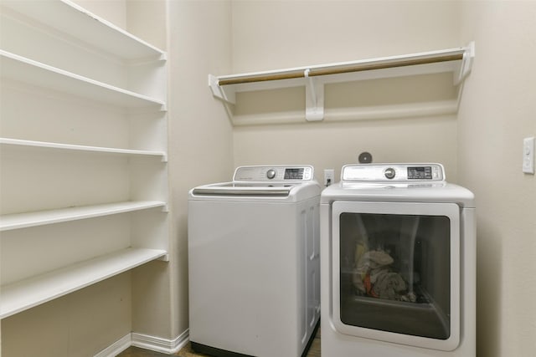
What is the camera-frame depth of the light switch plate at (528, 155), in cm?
98.0
